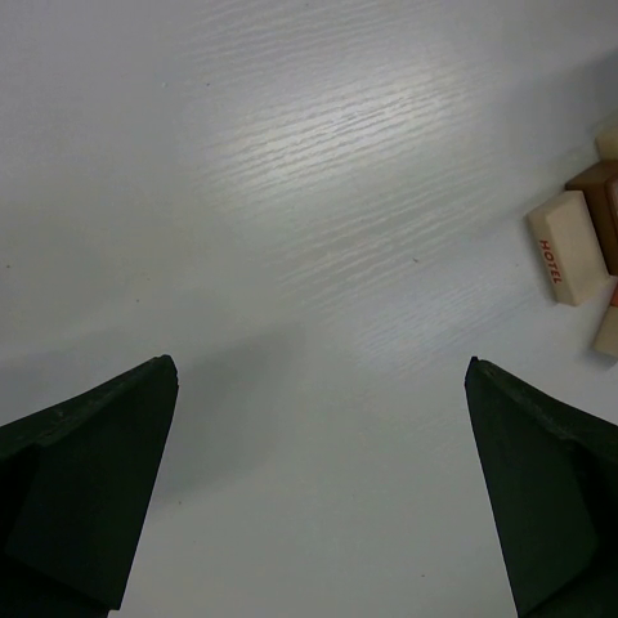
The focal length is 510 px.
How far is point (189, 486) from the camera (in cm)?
24.1
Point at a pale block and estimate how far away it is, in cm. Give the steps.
Pixel: (561, 225)
Opposite edges: (552, 198), (586, 299)
Size in pixels = √((586 − 552)² + (299 − 198)²) = 107 px
Real size ≈ 6.2 cm
Depth = focal length × real size / size in pixels = 510 × 6.2 / 107 = 29.6 cm
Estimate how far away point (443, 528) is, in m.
0.301
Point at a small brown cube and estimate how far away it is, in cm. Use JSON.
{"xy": [616, 187], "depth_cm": 26.3}
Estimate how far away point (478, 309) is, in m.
0.279
